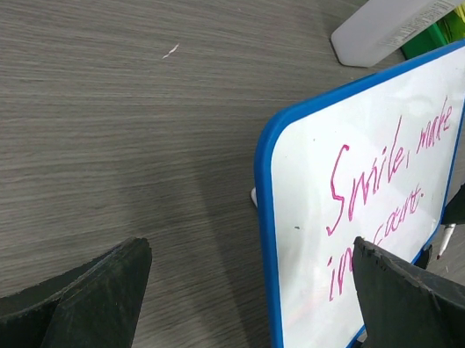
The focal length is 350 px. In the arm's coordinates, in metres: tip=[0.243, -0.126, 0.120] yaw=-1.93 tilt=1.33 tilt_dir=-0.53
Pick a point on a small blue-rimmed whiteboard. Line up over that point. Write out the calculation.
Small blue-rimmed whiteboard: pixel (354, 161)
Going straight down, the gripper lands at: (163, 283)
Error right in the picture ≈ 0.061 m
Error up in the picture ≈ 0.056 m
Picture right, in the arm's axes = (cos(yaw), sin(yaw)) = (cos(-1.93), sin(-1.93)) = (-0.352, -0.936)
Picture up, in the arm's axes = (-sin(yaw), cos(yaw)) = (0.936, -0.352)
Move = error right × picture right + error up × picture up = 0.061 × (-0.352, -0.936) + 0.056 × (0.936, -0.352) = (0.031, -0.077) m
Goal = tip + move = (0.243, -0.126) + (0.031, -0.077) = (0.274, -0.203) m
Length of the move = √(0.031² + (-0.077)²) = 0.083 m
Lined up before moving (within 0.02 m)? 0.083 ≥ 0.02, so no
